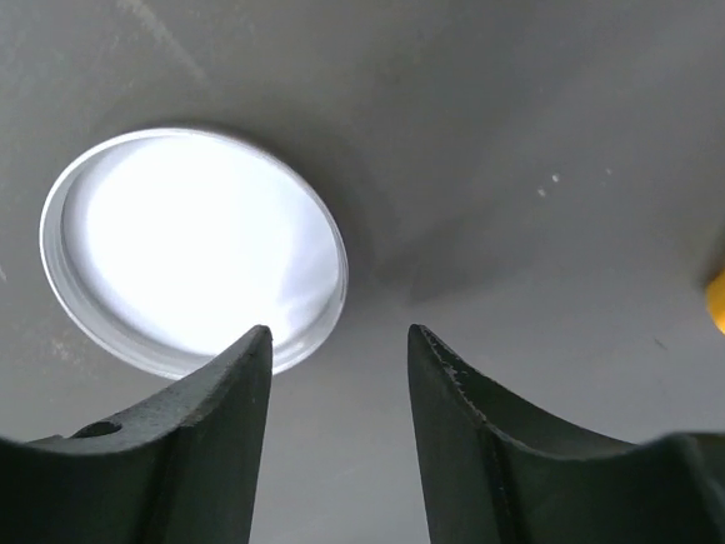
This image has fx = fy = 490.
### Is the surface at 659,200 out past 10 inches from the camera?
No.

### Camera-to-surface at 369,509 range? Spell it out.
Nine inches.

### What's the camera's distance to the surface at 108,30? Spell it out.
Four inches.

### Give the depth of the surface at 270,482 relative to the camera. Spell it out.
Eight inches.

